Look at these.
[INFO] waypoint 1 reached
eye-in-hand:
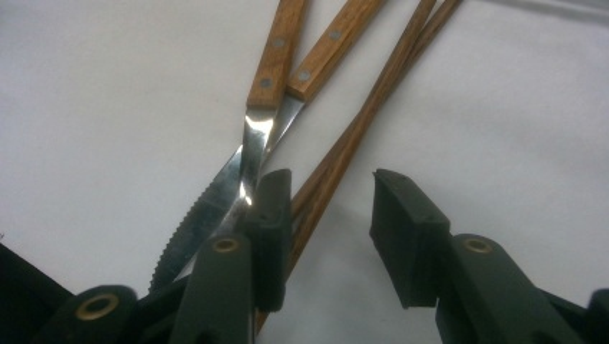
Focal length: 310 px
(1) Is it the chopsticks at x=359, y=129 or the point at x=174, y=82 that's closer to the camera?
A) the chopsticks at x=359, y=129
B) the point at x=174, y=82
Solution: A
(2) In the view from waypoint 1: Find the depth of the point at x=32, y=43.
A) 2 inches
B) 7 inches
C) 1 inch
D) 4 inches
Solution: B
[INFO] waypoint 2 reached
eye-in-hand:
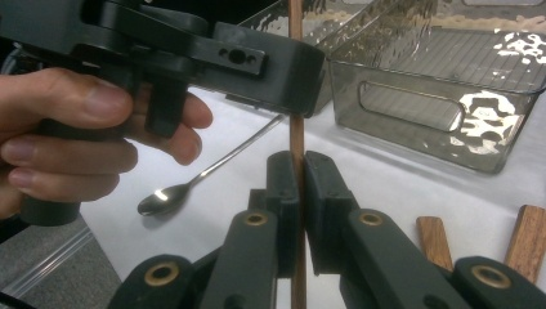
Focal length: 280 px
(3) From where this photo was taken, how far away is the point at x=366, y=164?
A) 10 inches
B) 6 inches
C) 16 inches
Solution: A
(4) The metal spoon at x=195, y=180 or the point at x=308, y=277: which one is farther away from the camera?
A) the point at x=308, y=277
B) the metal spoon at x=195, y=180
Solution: B
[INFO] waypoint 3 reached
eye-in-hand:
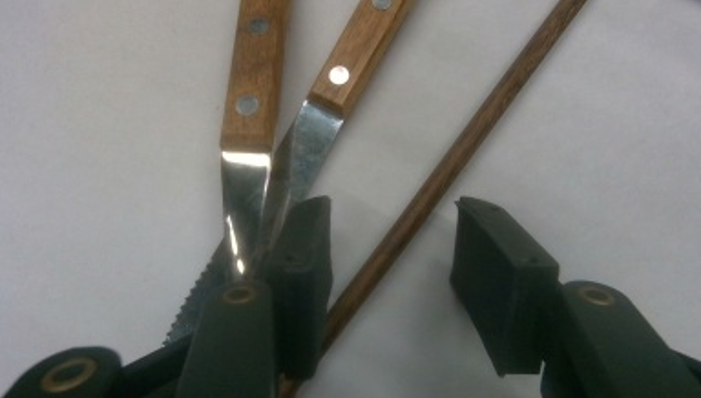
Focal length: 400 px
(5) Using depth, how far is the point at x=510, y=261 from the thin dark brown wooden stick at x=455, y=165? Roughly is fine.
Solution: 2 inches.
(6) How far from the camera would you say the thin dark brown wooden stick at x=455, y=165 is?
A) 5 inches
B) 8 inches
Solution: A
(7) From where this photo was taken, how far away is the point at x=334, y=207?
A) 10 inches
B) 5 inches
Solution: B
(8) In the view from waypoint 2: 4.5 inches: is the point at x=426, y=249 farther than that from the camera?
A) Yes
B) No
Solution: A
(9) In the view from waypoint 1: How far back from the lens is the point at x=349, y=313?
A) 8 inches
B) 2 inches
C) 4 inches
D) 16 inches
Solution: C
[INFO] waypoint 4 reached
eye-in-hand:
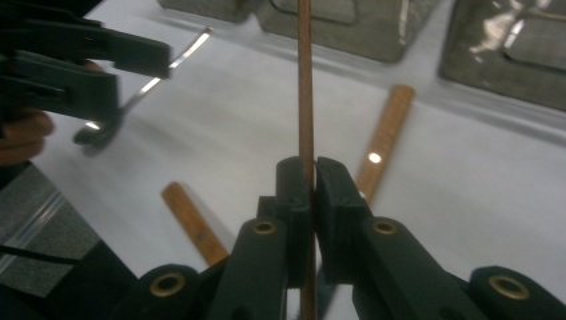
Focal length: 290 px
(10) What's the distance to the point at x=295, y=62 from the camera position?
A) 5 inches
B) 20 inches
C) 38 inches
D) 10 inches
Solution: D
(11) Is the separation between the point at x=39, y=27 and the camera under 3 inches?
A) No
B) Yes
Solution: A
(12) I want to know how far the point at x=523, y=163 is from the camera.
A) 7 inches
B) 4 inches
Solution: A
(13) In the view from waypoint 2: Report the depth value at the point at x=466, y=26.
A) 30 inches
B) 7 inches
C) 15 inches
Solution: C
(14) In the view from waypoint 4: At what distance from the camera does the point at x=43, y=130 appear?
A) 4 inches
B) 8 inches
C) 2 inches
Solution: B
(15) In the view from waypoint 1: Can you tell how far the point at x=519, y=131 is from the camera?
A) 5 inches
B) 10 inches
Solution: A
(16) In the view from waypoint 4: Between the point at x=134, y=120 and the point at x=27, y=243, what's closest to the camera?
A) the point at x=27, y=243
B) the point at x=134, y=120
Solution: B
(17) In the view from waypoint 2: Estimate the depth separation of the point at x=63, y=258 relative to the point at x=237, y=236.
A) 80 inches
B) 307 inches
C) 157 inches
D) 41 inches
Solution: D
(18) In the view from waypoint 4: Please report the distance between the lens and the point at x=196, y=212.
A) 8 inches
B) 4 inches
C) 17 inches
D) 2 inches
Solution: A
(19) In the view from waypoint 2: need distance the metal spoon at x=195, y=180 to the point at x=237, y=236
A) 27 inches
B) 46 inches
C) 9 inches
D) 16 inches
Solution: C
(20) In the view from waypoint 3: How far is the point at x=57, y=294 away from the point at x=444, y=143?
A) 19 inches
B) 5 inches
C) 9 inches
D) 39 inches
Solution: B
